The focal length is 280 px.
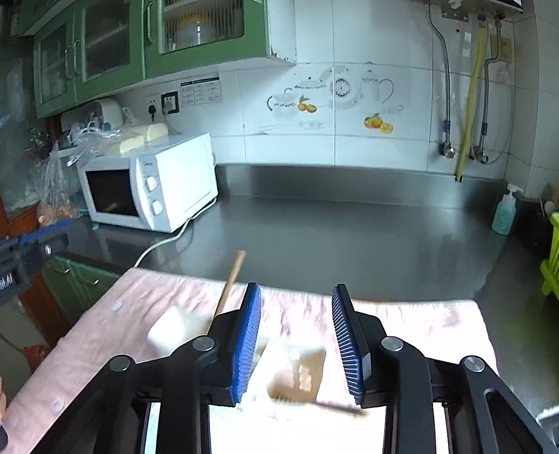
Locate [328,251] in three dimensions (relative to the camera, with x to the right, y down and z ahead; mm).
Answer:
(122, 62, 692)

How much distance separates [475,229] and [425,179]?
0.251 m

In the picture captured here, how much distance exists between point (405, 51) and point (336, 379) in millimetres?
915

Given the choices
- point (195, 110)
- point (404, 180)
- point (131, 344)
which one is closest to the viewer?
point (131, 344)

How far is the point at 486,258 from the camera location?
1.962 ft

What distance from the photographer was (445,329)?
40.9cm

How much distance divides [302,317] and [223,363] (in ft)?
1.426

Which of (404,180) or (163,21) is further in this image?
(404,180)

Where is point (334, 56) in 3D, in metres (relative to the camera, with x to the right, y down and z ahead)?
(0.172, -0.555, 0.781)

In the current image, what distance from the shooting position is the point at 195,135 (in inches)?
35.59

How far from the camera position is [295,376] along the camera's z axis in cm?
27.2

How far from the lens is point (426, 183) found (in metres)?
0.877

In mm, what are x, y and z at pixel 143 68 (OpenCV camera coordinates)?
(-386, -438, 630)

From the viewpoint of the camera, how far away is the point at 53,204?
0.902m

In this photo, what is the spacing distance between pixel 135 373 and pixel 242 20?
73.4 centimetres

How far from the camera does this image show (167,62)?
2.004 feet

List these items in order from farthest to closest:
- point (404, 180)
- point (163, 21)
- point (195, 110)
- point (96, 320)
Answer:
point (195, 110) → point (404, 180) → point (163, 21) → point (96, 320)

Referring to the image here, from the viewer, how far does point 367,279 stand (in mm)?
582

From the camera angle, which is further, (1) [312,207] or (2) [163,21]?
(1) [312,207]

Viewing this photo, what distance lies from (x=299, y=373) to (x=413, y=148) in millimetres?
839

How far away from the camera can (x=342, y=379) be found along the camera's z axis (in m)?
0.361

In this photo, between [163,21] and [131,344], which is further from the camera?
[163,21]

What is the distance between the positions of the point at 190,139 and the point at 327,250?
1.816ft
